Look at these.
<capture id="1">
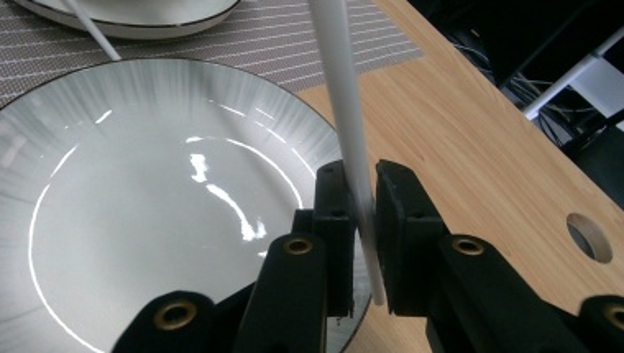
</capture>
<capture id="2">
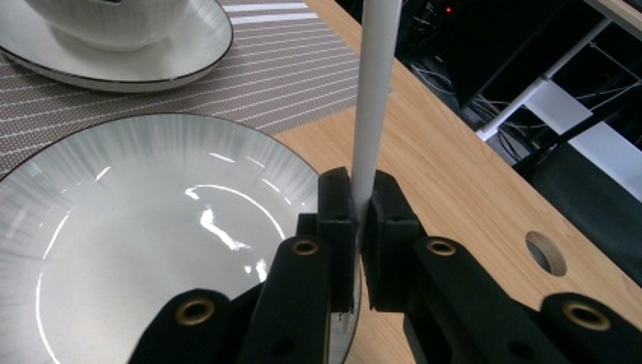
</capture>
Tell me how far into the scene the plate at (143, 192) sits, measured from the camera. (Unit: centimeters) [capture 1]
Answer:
18.6
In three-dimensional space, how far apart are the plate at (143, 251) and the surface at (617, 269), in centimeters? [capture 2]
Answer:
47.1
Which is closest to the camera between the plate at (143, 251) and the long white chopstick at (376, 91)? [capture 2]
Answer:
long white chopstick
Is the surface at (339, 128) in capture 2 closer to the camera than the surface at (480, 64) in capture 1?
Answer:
Yes.
